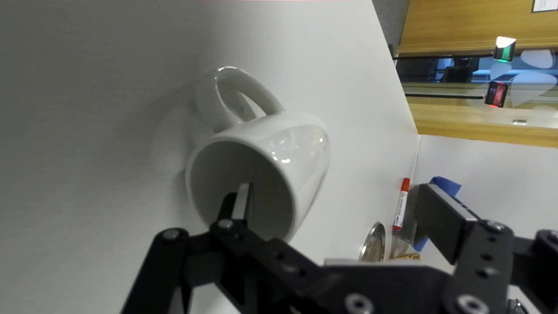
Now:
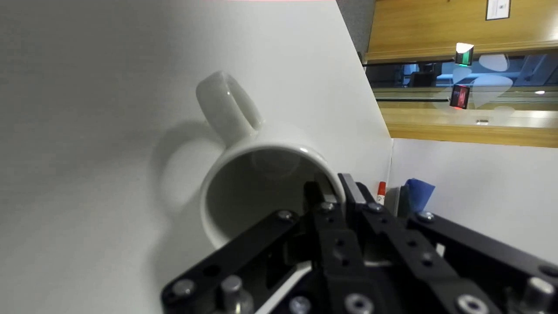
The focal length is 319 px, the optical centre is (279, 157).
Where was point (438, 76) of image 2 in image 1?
[474, 72]
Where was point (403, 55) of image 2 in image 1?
[438, 48]
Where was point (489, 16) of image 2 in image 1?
[536, 8]
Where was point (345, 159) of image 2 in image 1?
[367, 153]
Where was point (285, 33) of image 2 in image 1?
[316, 27]
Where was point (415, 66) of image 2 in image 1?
[450, 60]
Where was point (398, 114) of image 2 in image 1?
[428, 110]
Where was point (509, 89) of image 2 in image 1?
[552, 87]
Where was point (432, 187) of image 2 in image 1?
[458, 186]
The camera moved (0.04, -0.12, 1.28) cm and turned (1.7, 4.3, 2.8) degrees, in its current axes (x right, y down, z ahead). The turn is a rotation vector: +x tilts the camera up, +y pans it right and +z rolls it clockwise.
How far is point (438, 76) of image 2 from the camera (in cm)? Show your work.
In image 1: (474, 72)
Lens distortion: small
Corrected for the turn = (474, 72) rotated by (-1.7, -4.3, -2.8) degrees = (437, 77)
Shift in x = 437 − 438 = -1 px, too small to triangulate
Estimated depth ≈ 355.9 cm
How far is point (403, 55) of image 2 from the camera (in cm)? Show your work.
In image 1: (438, 48)
Lens distortion: small
Corrected for the turn = (438, 48) rotated by (-1.7, -4.3, -2.8) degrees = (403, 55)
Shift in x = 403 − 403 = 0 px, too small to triangulate
Estimated depth ≈ 347.2 cm
